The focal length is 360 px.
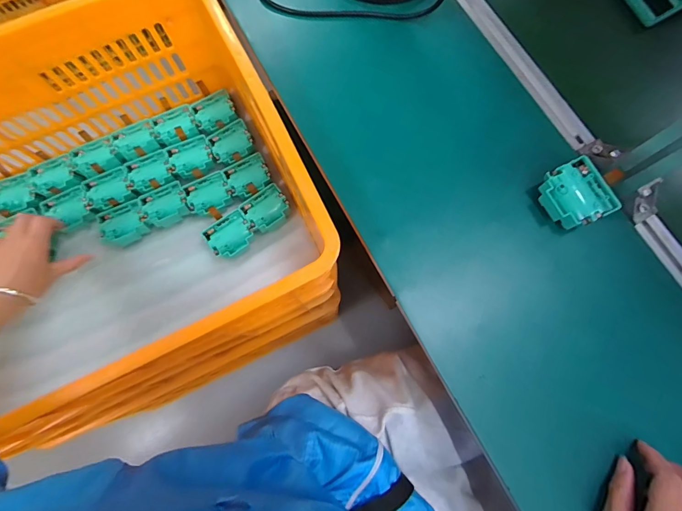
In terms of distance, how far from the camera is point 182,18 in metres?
0.54

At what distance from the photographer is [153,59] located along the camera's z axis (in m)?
0.57

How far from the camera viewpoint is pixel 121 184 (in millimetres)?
631

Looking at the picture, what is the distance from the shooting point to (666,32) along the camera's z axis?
58.3 cm

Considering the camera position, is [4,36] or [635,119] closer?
[4,36]

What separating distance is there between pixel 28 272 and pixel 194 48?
16.59 inches

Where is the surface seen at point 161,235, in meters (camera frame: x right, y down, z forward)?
(-0.316, -0.036, 0.641)

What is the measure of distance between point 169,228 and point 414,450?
1.751 ft

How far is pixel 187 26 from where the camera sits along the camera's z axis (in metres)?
0.56

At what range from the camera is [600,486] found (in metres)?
0.38

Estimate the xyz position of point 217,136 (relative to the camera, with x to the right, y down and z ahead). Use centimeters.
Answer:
(-22.5, -21.6, 66.0)

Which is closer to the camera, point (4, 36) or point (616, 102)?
point (4, 36)

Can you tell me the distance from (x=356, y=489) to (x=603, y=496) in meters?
0.27

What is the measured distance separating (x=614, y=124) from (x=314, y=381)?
676mm

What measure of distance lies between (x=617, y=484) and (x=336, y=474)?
30.7 cm

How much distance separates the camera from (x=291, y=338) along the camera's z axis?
1.14m

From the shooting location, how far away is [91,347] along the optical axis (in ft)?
1.89

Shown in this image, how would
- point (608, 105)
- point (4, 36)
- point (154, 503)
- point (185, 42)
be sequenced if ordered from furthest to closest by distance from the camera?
point (608, 105) > point (185, 42) > point (4, 36) > point (154, 503)

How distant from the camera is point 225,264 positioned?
61.9 cm

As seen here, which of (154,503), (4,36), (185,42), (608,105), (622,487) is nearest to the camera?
(154,503)

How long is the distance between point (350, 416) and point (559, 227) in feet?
1.25

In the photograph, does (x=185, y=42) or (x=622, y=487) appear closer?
(x=622, y=487)

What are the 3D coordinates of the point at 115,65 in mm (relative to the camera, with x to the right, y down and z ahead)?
(-347, -291, 559)
